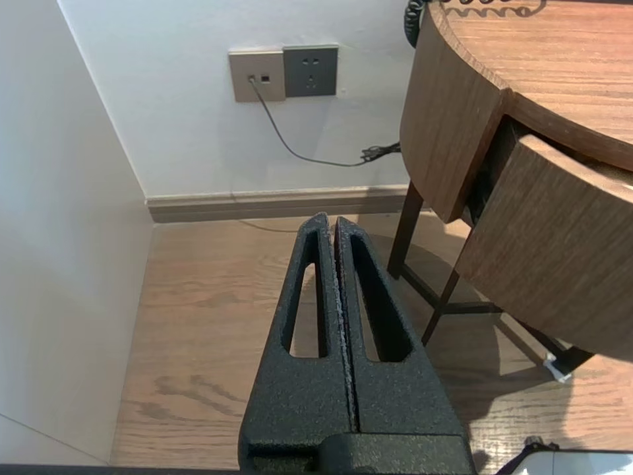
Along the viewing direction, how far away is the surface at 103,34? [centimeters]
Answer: approximately 63 cm
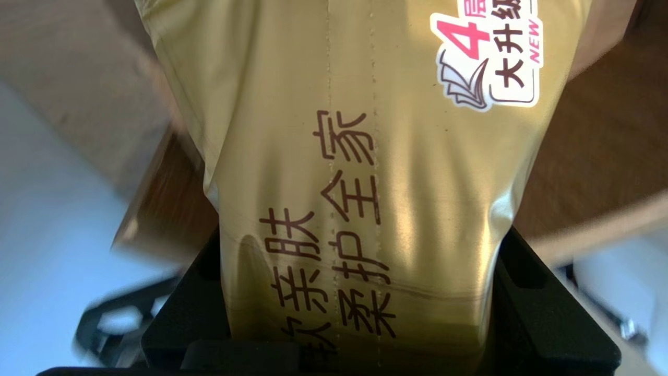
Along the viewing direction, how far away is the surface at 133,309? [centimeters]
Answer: approximately 33 cm
